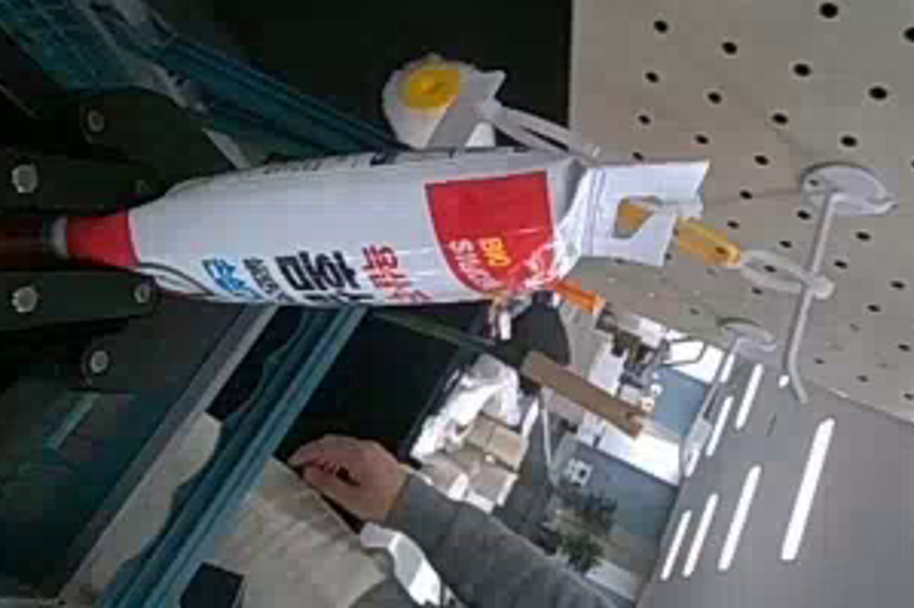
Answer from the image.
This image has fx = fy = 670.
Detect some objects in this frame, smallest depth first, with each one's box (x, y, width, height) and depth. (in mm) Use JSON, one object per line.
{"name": "blue plastic crate", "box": [92, 3, 308, 153], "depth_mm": 221}
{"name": "yellow and white object", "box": [382, 55, 113, 95], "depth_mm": 272}
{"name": "white pegboard hook", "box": [783, 165, 113, 238], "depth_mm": 294}
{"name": "white pegboard hook", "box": [718, 318, 58, 67], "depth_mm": 445}

